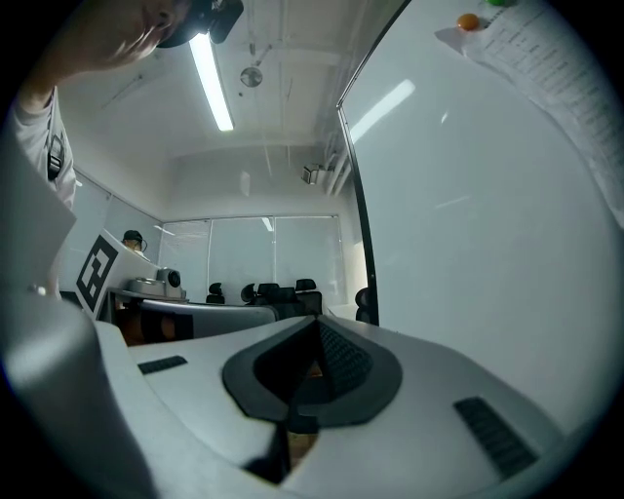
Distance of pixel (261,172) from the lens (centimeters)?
260.3 cm
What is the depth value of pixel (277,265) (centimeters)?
237.0 cm
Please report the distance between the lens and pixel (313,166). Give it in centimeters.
245.7 cm
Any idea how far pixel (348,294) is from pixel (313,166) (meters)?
2.353 m
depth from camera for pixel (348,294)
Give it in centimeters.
242.1 cm
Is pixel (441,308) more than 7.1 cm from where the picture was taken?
yes
